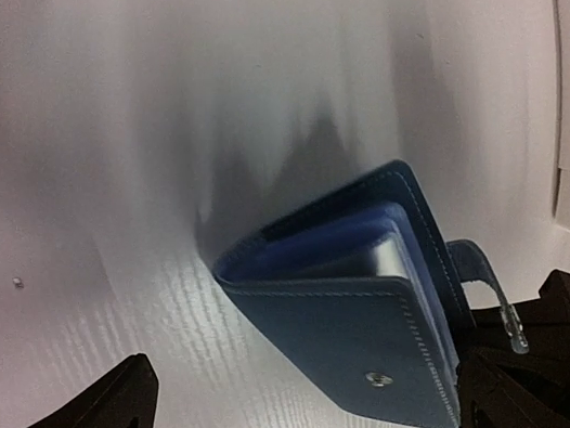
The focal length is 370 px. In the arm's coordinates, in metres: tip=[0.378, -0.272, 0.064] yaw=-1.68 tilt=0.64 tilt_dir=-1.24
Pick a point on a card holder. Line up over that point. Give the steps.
Card holder: pixel (366, 311)
Spot straight below the gripper: (225, 305)
Gap right in the picture ≈ 0.022 m
Gap up in the picture ≈ 0.016 m
Picture right, in the arm's axes = (cos(yaw), sin(yaw)) = (cos(-1.68), sin(-1.68)) = (-0.109, -0.994)
Picture up, in the arm's axes = (-sin(yaw), cos(yaw)) = (0.994, -0.109)
Move = gap right × picture right + gap up × picture up = 0.022 × (-0.109, -0.994) + 0.016 × (0.994, -0.109) = (0.014, -0.024) m
Goal = tip + move = (0.378, -0.272) + (0.014, -0.024) = (0.392, -0.296) m
Distance to move = √(0.014² + (-0.024)²) = 0.028 m
Already lined up (within 0.02 m)? 0.028 ≥ 0.02, so no
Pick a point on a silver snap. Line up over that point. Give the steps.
Silver snap: pixel (378, 379)
Spot straight below the gripper: (225, 305)
Gap right in the picture ≈ 0.040 m
Gap up in the picture ≈ -0.026 m
Picture right, in the arm's axes = (cos(yaw), sin(yaw)) = (cos(-1.68), sin(-1.68)) = (-0.109, -0.994)
Picture up, in the arm's axes = (-sin(yaw), cos(yaw)) = (0.994, -0.109)
Move = gap right × picture right + gap up × picture up = 0.040 × (-0.109, -0.994) + (-0.026) × (0.994, -0.109) = (-0.030, -0.037) m
Goal = tip + move = (0.378, -0.272) + (-0.030, -0.037) = (0.348, -0.309) m
Distance to move = √((-0.030)² + (-0.037)²) = 0.048 m
Already lined up (within 0.02 m)? 0.048 ≥ 0.02, so no
